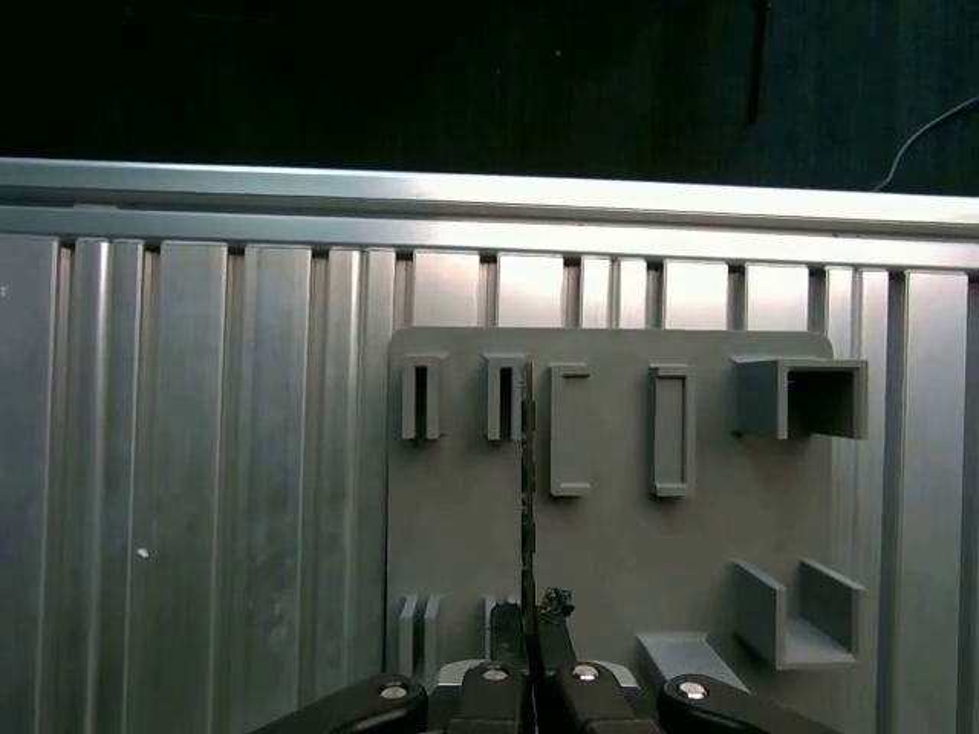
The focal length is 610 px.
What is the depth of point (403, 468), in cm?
27.7
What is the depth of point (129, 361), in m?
0.28
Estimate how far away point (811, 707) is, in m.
0.28
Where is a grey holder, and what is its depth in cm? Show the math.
Pixel: (820, 638)
Edge pixels: (734, 616), (859, 613)
Size in the image = sqrt((859 - 734)**2 + (616 - 613)**2) = 125 px
Real size ~ 5.0 cm
Depth = focal length * real size / size in the image = 610 * 5.0 / 125 = 24.4 cm
